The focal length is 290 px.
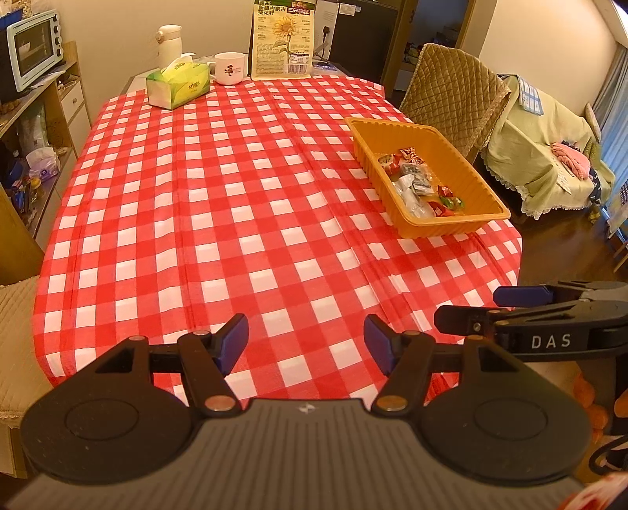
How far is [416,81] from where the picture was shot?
1042mm

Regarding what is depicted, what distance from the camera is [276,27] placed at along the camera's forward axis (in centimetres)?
67.5

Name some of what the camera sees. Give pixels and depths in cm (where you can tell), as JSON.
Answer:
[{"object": "green tissue box", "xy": [179, 86], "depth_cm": 55.4}, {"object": "white kettle", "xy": [171, 39], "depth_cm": 56.6}, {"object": "orange plastic tray", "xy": [459, 226]}, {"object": "white mug", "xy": [230, 69], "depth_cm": 66.0}, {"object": "sunflower-seed bag", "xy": [285, 39], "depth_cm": 70.4}]

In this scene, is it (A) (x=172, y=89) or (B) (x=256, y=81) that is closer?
(A) (x=172, y=89)

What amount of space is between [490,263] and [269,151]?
16.72 inches

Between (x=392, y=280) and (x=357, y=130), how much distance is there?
0.30m

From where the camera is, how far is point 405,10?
2.05 metres

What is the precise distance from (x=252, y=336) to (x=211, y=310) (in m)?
0.05

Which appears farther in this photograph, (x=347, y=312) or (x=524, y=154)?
(x=524, y=154)

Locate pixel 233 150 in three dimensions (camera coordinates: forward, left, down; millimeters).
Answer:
(495, 131, -175)

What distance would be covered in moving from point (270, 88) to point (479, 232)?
0.63 metres

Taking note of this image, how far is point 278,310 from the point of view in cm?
31.4

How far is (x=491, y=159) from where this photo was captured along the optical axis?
180.7 centimetres

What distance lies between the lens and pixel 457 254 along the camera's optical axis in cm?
40.8

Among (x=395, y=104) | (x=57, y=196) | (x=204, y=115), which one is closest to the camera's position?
(x=204, y=115)

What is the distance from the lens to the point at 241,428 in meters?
0.05

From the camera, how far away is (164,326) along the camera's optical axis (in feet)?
0.92

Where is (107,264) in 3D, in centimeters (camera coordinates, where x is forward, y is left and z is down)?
(31.3, 25.4, 2.0)
